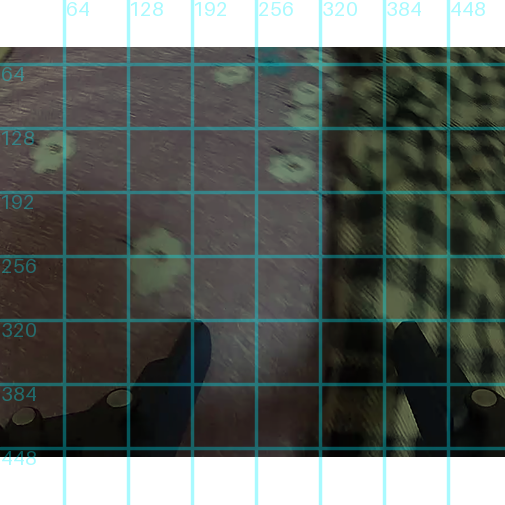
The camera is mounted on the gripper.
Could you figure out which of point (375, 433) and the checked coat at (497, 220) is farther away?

the checked coat at (497, 220)

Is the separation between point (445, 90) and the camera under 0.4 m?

yes

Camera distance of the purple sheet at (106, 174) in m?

0.153 m

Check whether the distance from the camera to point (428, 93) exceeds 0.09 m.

yes

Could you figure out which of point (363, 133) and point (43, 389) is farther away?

point (363, 133)

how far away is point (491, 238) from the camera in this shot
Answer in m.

0.174 m

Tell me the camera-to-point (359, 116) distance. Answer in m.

0.181 m

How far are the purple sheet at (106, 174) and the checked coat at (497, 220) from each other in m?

0.224 m

